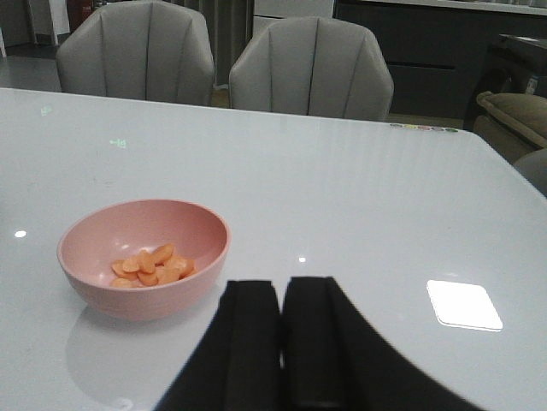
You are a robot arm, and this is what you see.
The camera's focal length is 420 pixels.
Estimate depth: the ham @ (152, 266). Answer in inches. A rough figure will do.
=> Around 15 in.
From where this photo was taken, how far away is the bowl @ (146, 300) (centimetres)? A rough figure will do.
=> Around 31 cm.
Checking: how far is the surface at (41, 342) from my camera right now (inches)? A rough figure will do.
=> Around 13 in.
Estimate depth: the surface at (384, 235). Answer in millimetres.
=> Around 492 mm.
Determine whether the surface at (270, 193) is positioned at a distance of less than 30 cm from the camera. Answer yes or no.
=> No.
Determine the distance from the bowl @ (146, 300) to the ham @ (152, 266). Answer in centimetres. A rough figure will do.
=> Around 9 cm.
